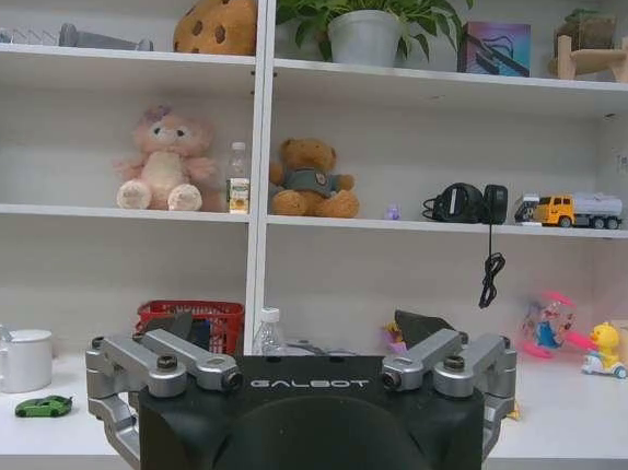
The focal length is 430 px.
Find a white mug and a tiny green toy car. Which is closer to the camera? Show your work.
White mug: pixel (23, 361), depth ≈ 76.9 cm
Tiny green toy car: pixel (43, 404), depth ≈ 68.2 cm
Comparison: 68.2 < 76.9
Closer: tiny green toy car
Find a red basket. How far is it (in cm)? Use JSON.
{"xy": [227, 327], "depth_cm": 97.8}
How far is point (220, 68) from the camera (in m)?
0.96
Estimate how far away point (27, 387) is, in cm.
77.1
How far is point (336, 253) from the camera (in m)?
1.19
